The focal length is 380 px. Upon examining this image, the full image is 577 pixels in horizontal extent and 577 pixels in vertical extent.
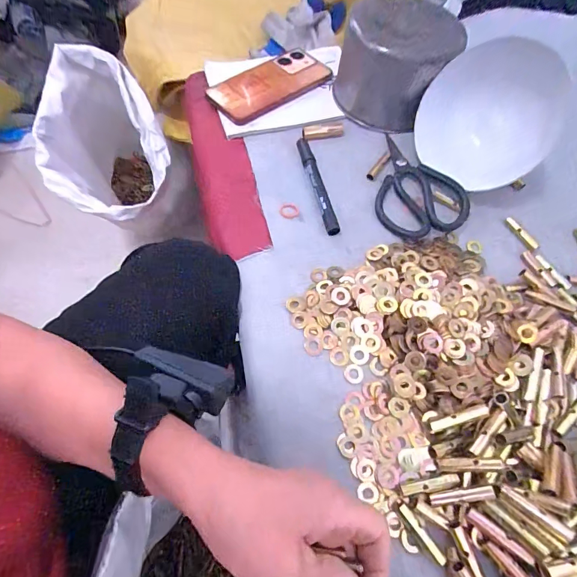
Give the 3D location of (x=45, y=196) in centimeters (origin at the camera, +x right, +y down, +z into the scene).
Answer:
(-60.0, -22.8, 94.0)

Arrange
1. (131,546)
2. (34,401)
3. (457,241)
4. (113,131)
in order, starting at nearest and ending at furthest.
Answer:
(34,401) → (131,546) → (457,241) → (113,131)

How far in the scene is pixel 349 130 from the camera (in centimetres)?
46.4

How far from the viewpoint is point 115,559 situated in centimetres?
28.3

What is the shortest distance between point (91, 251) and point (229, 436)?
2.616 ft

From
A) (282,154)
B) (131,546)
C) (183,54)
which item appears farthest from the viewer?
(183,54)

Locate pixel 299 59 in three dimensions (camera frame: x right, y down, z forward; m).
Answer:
(0.014, -0.299, 0.498)

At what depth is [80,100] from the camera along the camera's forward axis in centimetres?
67.4

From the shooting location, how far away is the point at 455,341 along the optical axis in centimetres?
31.5

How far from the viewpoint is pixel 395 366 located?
322 mm

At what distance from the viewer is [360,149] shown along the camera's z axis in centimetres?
44.8

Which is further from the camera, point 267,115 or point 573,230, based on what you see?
point 267,115

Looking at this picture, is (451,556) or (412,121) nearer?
(451,556)

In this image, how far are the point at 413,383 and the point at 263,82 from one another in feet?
1.287

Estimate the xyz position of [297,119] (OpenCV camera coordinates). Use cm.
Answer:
(1.1, -20.7, 46.8)

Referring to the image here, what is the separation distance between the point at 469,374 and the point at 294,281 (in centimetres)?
16.9

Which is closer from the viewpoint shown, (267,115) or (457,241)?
(457,241)

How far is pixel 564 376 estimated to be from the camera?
31.0cm

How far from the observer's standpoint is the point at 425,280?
0.341 meters

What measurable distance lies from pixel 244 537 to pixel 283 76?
19.25 inches

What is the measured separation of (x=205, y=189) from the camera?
446 mm

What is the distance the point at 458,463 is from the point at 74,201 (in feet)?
2.009

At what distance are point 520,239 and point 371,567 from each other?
33.1 cm
